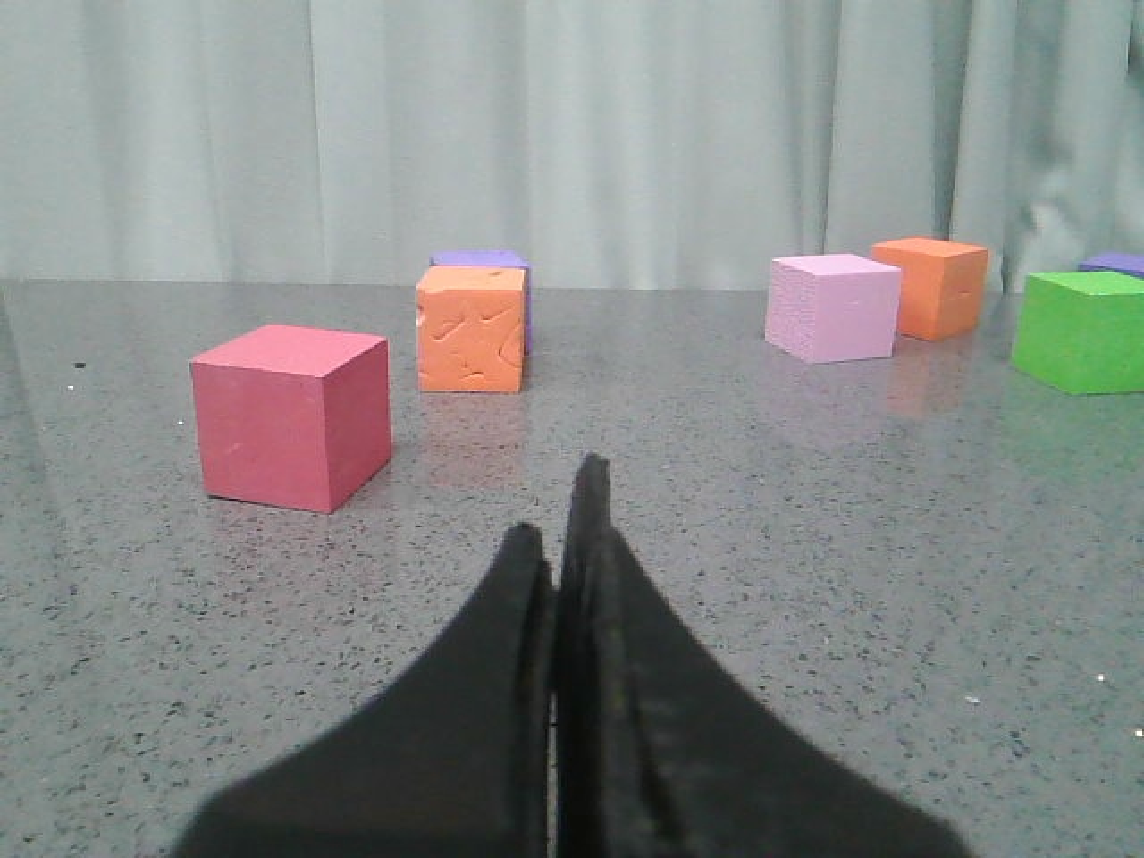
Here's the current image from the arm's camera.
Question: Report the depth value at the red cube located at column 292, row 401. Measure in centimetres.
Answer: 35.3 centimetres

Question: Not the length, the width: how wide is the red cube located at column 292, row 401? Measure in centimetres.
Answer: 8.2 centimetres

